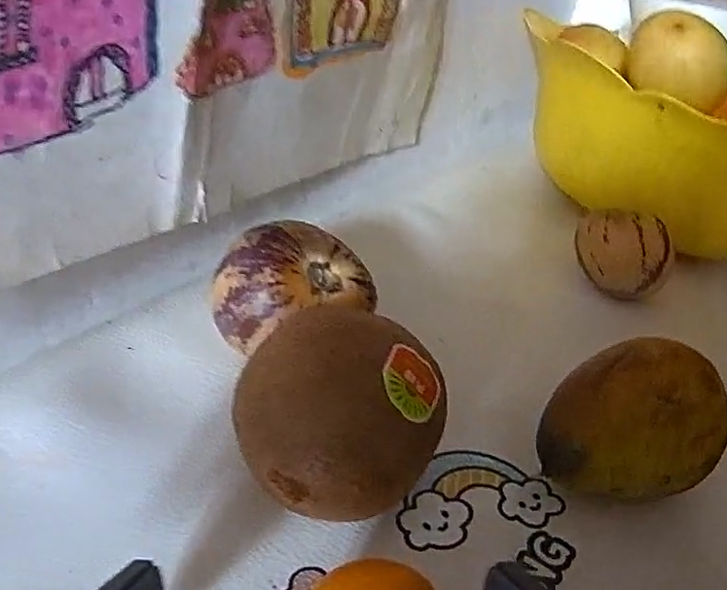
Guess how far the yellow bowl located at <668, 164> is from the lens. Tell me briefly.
About 35.5 centimeters from the camera.
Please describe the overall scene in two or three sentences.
Several fruits rest on a white surface printed with cartoon designs, including a round brown one with a sticker, a purple-streaked one and a mottled greenish-brown one. A yellow bowl with a wavy rim holds more pale fruit, and colorful drawings are visible on a white backdrop behind them. Part of an orange fruit and two dark gripper tips appear at the bottom edge.
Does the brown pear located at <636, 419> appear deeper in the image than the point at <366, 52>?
No
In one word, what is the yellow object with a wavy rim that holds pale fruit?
Bowl
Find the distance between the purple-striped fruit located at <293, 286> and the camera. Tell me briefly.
Somewhere near 22.2 centimeters.
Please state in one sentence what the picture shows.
The picture shows an assortment of fruits on a white surface with cartoon prints, beside a yellow bowl containing more fruit.
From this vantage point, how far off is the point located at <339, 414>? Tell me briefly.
Looks like 17.1 centimeters.
